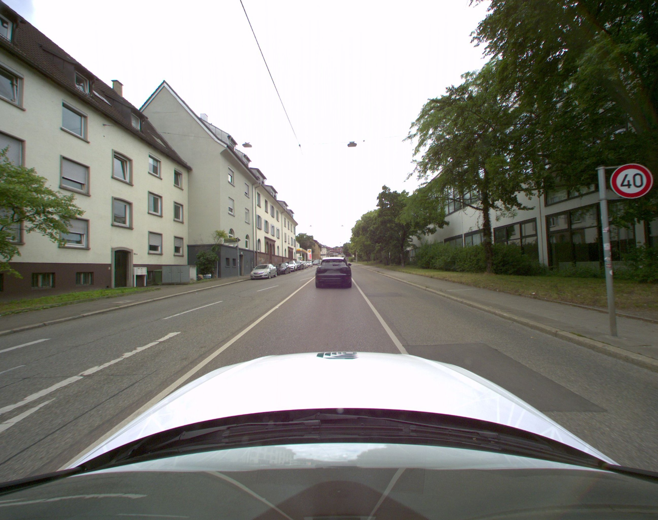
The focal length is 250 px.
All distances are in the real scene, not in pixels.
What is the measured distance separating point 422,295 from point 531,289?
3.59 meters

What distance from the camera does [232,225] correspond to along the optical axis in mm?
25084

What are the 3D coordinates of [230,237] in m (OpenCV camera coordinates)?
(-9.16, -1.88, 21.87)

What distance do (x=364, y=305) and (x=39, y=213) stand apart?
12680mm

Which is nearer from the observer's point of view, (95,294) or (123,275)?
(95,294)

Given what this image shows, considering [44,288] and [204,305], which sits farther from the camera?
[44,288]

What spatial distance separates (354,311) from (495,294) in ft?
18.1

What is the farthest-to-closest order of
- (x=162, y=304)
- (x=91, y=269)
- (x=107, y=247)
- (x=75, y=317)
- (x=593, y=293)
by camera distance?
(x=107, y=247) > (x=91, y=269) > (x=162, y=304) > (x=75, y=317) > (x=593, y=293)

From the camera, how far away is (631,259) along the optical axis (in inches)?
327

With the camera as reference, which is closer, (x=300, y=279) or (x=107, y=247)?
(x=107, y=247)

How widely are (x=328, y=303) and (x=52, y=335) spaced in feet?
23.1

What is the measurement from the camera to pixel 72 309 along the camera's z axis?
880 cm

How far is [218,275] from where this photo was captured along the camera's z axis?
22.1 meters

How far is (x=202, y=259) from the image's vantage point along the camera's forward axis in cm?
2004

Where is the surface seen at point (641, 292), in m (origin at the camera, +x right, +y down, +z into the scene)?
(8.23, 0.89, 6.57)

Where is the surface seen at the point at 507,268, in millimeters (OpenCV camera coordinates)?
(10207, 579, 14431)

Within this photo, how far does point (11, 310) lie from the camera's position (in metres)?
8.02

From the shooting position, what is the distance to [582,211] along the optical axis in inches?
537

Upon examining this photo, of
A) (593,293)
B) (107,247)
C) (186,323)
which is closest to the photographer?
(186,323)

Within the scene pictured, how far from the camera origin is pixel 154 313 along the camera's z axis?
26.4ft

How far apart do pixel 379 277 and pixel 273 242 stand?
24640 mm

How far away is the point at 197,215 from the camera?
73.5 ft

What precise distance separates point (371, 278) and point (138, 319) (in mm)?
14533
